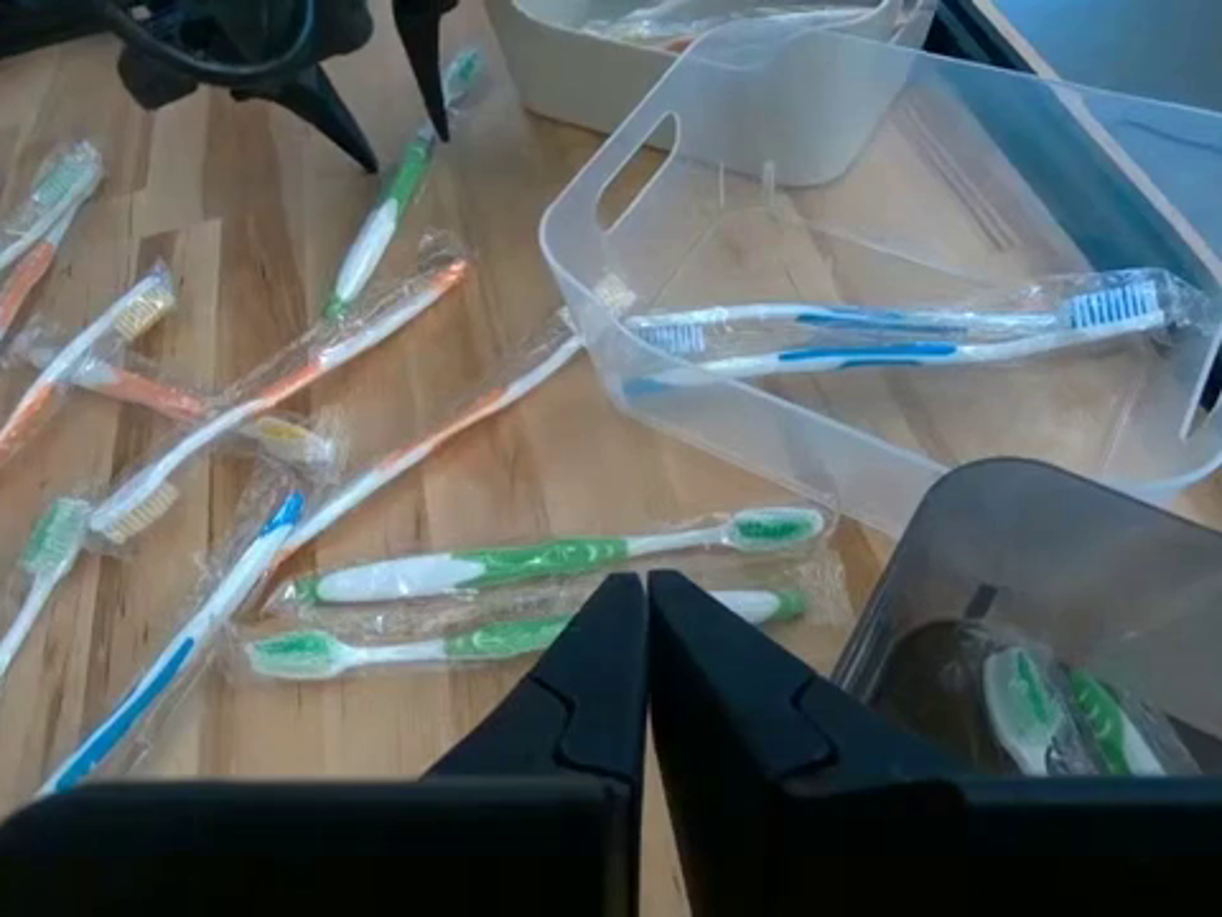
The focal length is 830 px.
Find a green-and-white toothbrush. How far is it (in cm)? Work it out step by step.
Location: (772, 526)
Edge pixels: (283, 593), (823, 521)
Apparent size = √((823 - 283)² + (593 - 521)²) = 545 px
Actual size ≈ 19.0 cm
Distance from the camera = focal length × actual size / apparent size = 830 × 19.0 / 545 = 28.9 cm
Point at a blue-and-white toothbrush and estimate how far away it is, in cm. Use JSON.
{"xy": [250, 569], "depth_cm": 29.2}
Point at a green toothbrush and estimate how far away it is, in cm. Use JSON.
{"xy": [70, 177], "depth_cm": 43.3}
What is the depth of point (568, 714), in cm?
6.7
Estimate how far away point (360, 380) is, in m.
0.345
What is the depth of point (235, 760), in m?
0.266
